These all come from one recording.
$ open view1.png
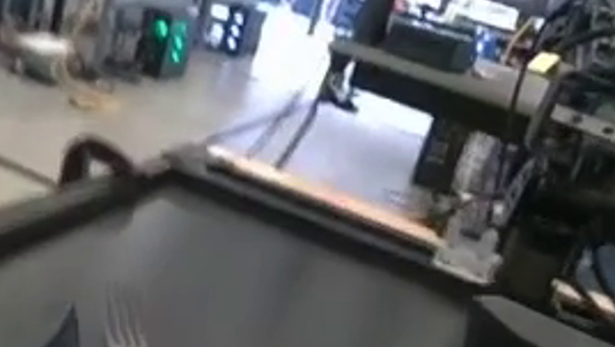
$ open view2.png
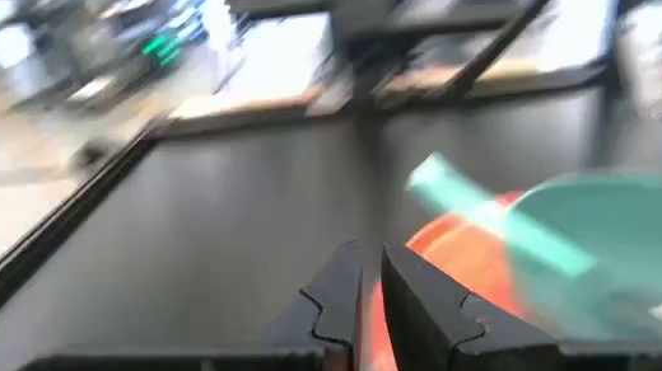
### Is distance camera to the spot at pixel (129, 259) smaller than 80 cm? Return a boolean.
true

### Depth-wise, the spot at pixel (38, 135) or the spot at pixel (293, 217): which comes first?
spot at pixel (293, 217)

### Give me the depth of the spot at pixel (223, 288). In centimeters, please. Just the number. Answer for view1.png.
56.6

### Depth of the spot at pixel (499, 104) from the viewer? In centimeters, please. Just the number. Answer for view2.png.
57.7

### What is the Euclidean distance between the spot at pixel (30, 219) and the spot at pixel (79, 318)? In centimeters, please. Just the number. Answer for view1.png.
12.1

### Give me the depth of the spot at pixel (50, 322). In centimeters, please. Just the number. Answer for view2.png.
35.2

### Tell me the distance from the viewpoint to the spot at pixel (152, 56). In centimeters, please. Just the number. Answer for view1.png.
463.8

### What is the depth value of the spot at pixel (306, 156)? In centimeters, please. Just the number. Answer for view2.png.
53.7

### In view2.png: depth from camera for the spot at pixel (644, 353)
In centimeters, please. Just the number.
3.5

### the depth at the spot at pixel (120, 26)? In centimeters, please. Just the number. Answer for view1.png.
446.0

